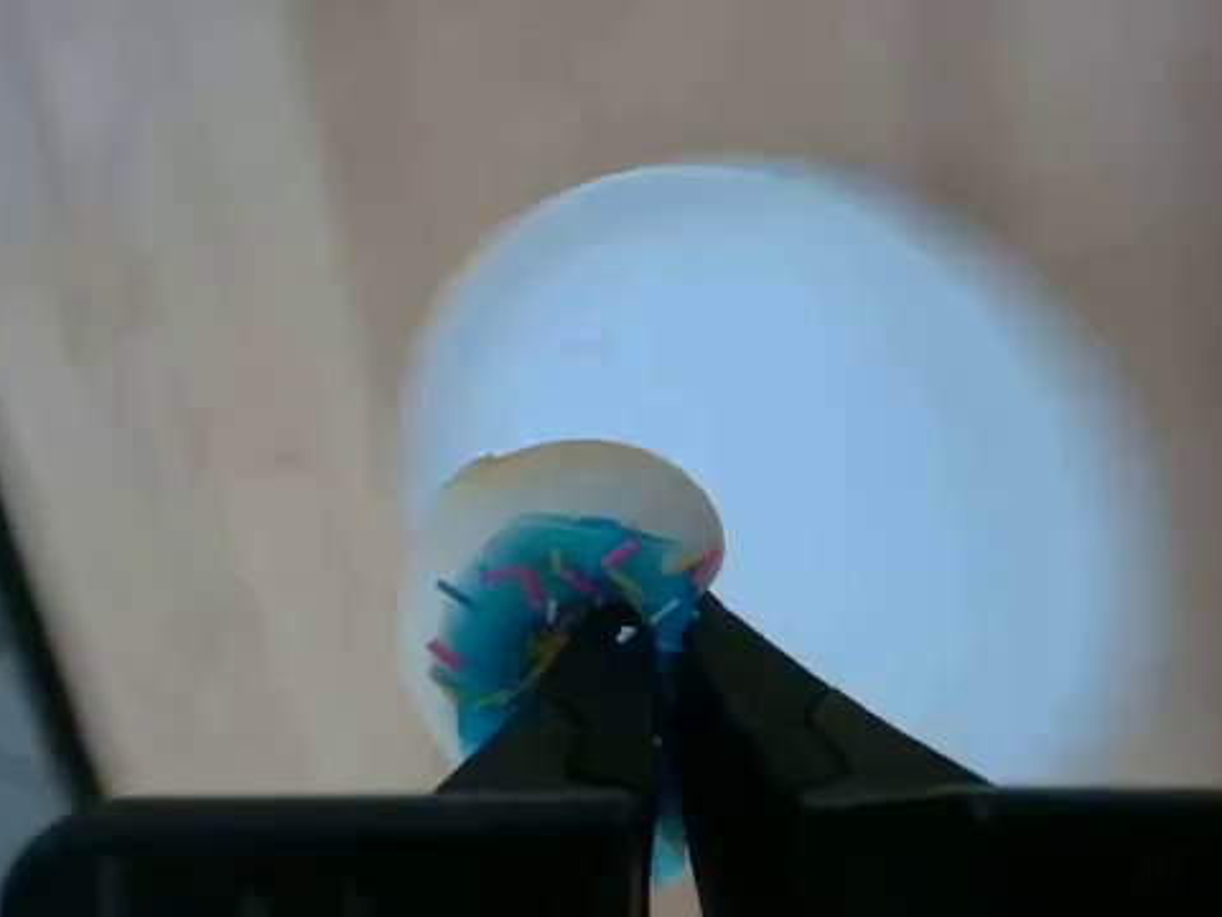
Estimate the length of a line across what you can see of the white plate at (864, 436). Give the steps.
Physical span ≈ 20.5 cm
Edges: (462, 275), (1161, 583)
Span in the image = √((1161 - 462)² + (583 - 275)²) = 764 px
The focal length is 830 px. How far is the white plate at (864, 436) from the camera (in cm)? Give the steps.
Distance = focal length × physical span / span in the image = 830 × 20.5 / 764 = 22.3 cm
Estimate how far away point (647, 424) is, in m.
0.241
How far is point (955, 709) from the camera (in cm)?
22.5
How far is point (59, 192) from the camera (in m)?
0.358
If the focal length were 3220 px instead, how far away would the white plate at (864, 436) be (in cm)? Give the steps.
Distance = focal length × physical span / span in the image = 3220 × 20.5 / 764 = 86.4 cm
